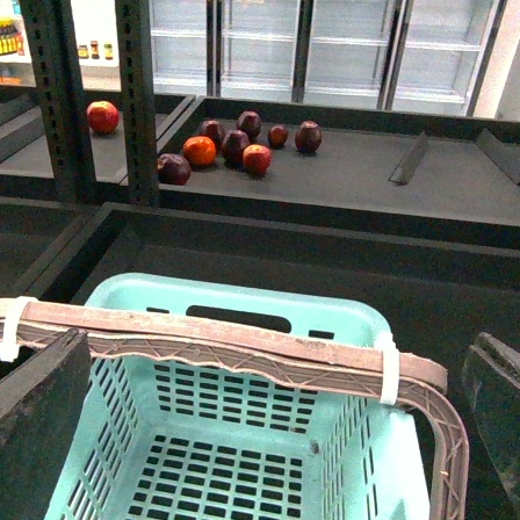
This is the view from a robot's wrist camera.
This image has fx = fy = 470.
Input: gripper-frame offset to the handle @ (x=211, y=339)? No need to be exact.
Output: left: 0.02 m, then down: 0.11 m, then forward: 0.12 m
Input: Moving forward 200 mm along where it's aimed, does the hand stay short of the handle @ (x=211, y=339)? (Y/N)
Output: N
